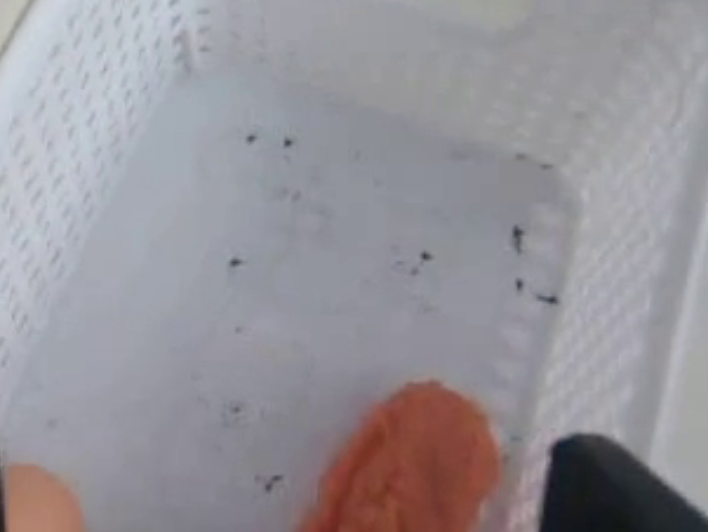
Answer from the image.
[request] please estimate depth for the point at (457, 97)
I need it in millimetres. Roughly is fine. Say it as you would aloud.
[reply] Three hundred twenty millimetres
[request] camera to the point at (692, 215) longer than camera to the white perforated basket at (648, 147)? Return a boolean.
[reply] False
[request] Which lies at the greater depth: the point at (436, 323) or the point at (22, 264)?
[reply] The point at (436, 323)
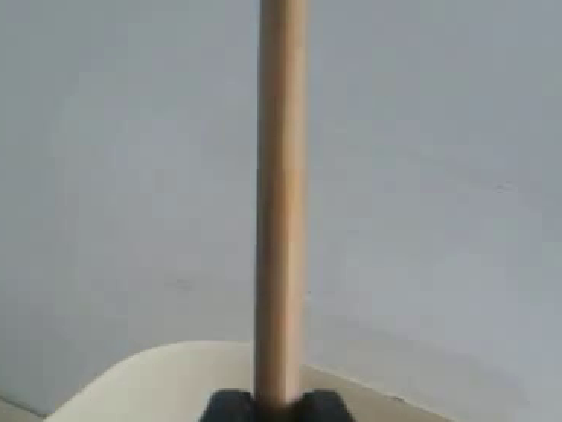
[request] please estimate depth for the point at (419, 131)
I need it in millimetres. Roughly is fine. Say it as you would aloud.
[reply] Two hundred ninety-six millimetres
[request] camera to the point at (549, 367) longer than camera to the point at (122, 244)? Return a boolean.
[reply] False
